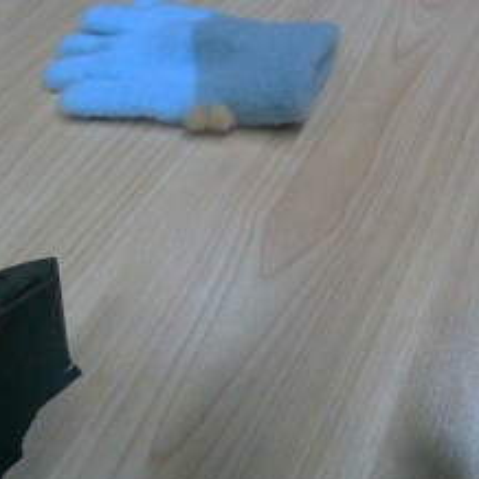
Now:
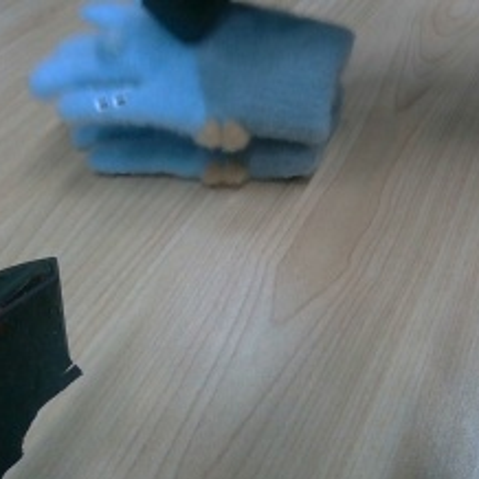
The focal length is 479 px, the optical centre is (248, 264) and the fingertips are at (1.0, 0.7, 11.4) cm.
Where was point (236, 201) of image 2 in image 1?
[222, 148]
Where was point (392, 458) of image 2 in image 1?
[386, 418]
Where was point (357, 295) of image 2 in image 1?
[350, 249]
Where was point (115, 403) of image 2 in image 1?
[90, 359]
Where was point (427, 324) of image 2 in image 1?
[424, 280]
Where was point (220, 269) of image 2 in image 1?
[205, 219]
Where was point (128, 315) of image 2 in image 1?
[105, 266]
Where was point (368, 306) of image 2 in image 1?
[362, 261]
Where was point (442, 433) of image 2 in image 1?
[439, 393]
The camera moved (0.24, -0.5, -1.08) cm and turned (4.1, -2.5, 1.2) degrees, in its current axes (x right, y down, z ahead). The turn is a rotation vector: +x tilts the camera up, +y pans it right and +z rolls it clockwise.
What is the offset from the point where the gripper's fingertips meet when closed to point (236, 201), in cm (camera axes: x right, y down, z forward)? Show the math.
In image 1: (222, 148)
Lens distortion: small
With the camera's turn undone = (222, 148) rotated by (-4.1, 2.5, -1.2) degrees = (241, 184)
Parallax in y = 184 - 201 = -17 px
Pixels from centre = 184 - 264 = -80 px
Depth = (focal length × move down - pixels from centre × move ahead) / parallax = (479 × (-0.5) - (-80) × (-1.08)) / (-17) = (-239.5 - 86.4) / (-17) = -325.9 / (-17) = 19.2 cm
Right of the camera = (x - centre x) × depth / focal length = (236 - 248) × 19.2 / 479 = -0.5 cm
Down from the camera = (y - centre y) × depth / focal length = (201 - 264) × 19.2 / 479 = -2.5 cm
Offset = (right, down, depth) - fingertips = (-0.5, -2.5, 19.2) - (1.0, 0.7, 11.4) = (-1.5, -3.2, 7.8) cm
Between the fingers? no
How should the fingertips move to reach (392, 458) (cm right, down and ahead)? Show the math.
In image 1: (386, 418)
Lens distortion: small
With the camera's turn undone = (386, 418) rotated by (-4.1, 2.5, -1.2) degrees = (417, 456)
Parallax in x = 417 - 392 = 25 px
Pixels from centre = 417 - 248 = 169 px
Depth = (focal length × move right - pixels from centre × move ahead) / parallax = (479 × 0.24 - 169 × (-1.08)) / 25 = (114.96 - (-182.52)) / 25 = 297.48 / 25 = 11.9 cm
Right of the camera = (x - centre x) × depth / focal length = (392 - 248) × 11.9 / 479 = 3.6 cm
Down from the camera = (y - centre y) × depth / focal length = (458 - 264) × 11.9 / 479 = 4.8 cm
Offset = (right, down, depth) - fingertips = (3.6, 4.8, 11.9) - (1.0, 0.7, 11.4) = (2.6, 4.1, 0.5) cm
Between the fingers? no
